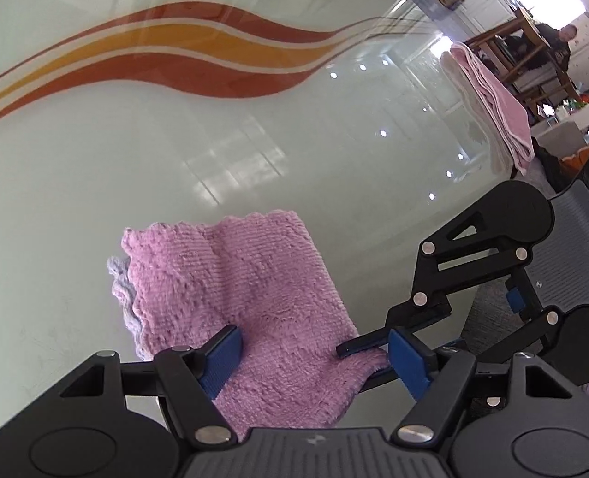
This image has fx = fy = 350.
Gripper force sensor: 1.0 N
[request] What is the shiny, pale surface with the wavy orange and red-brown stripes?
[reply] It is a tabletop.
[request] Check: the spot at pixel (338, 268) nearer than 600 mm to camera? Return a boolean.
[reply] True
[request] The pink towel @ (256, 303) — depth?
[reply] Around 168 mm
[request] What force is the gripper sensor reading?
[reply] The gripper force sensor reads 1.0 N.
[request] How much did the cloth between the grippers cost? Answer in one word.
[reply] Unknown
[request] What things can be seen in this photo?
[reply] There are two pink towels, a shiny pale table with wavy stripes, black gripper fingers with blue parts, a wooden chair and part of a person in the background.
